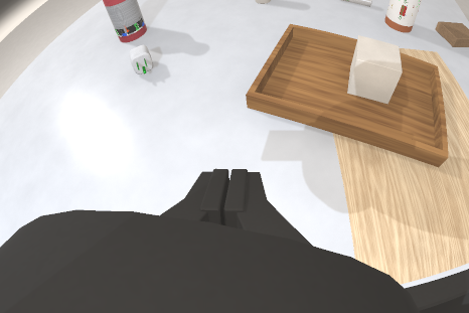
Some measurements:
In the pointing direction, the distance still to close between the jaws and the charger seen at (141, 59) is 0.27 meters.
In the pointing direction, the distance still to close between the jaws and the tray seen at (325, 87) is 0.24 meters.
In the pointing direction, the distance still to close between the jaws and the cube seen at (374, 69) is 0.19 meters.
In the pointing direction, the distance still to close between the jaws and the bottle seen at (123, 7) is 0.33 meters.
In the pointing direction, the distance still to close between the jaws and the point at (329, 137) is 0.18 meters.
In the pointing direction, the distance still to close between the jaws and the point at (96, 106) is 0.24 meters.
